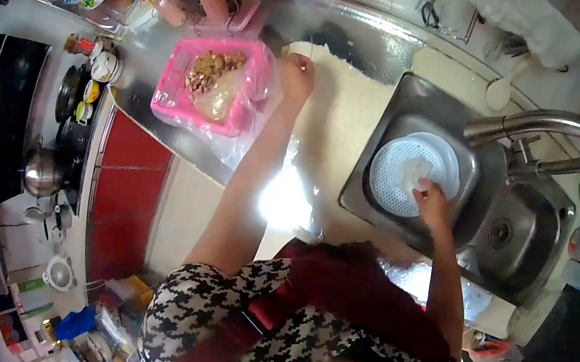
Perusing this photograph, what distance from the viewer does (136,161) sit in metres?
1.339

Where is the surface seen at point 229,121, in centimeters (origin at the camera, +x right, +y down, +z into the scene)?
(-13.4, -12.9, 49.8)

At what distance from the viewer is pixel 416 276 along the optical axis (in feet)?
1.549

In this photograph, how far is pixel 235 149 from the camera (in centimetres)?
53.2

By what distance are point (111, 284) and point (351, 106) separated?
5.918 feet

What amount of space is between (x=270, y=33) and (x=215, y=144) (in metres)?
0.436

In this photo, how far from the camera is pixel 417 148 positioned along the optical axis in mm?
618

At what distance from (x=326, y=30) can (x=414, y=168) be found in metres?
0.474

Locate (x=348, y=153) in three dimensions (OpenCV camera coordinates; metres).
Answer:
(0.132, -0.064, 0.523)

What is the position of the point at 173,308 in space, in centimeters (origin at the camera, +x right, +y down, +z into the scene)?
(-10.8, 11.4, 17.3)

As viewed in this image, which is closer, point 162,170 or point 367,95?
point 367,95

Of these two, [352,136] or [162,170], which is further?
[162,170]

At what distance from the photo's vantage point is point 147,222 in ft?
4.976

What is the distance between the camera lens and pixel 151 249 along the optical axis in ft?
5.332

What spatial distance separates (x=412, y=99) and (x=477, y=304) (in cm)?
57.8

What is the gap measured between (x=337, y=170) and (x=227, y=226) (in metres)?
0.297

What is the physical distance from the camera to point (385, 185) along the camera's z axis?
65.3 cm

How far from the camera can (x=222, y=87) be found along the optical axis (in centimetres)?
50.6

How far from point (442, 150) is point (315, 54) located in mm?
458

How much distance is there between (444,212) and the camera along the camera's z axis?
424 millimetres
